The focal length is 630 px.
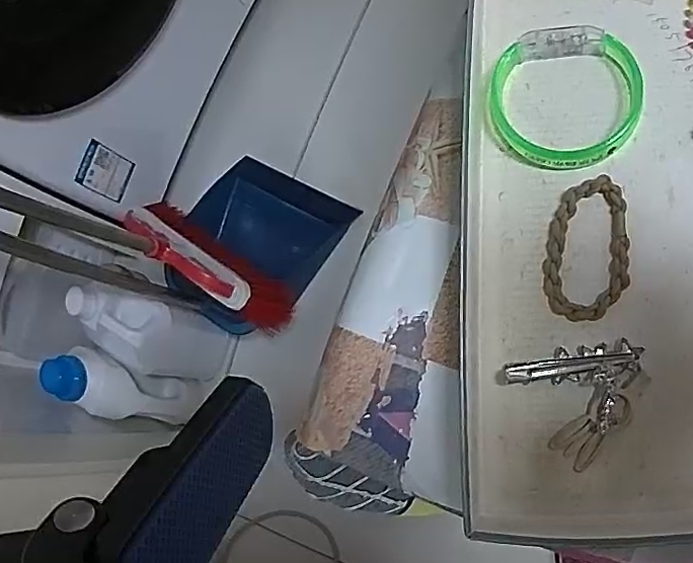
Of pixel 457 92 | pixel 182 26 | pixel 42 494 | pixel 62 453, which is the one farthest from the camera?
pixel 182 26

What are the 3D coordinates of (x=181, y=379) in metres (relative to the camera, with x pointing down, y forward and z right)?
(0.147, 0.912, -0.251)

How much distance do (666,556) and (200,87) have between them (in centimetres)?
96.7

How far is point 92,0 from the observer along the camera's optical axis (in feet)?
2.38

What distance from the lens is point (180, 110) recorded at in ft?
3.23

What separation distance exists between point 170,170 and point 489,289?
32.72 inches

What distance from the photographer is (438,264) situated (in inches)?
11.84

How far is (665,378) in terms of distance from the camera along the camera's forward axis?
0.825 feet

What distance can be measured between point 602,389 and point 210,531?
0.21 meters

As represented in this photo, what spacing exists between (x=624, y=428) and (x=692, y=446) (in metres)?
0.03

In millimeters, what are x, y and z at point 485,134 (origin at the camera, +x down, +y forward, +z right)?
(-73, 299, 68)

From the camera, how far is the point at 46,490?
570 millimetres

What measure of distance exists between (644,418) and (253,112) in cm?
89.9

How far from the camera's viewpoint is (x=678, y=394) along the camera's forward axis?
249mm

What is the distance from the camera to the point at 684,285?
254mm

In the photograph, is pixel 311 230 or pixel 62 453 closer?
pixel 62 453

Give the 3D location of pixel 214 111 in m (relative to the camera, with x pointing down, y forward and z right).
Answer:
(-0.284, 1.056, -0.241)

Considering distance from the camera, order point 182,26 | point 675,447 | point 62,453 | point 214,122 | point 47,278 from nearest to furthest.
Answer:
point 675,447 → point 62,453 → point 47,278 → point 182,26 → point 214,122

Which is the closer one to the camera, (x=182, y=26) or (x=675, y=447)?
(x=675, y=447)

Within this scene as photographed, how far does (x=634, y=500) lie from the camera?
25.0 cm

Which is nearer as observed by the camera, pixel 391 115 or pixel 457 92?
pixel 457 92

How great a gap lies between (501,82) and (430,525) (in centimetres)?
68.9

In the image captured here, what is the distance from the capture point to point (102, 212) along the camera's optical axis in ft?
2.97
